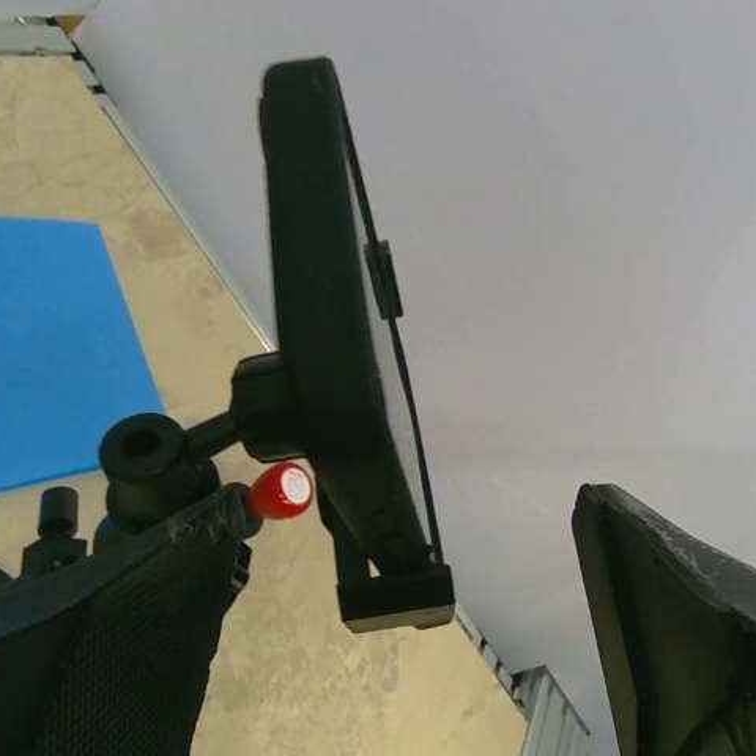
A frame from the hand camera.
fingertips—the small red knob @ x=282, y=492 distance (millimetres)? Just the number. 288
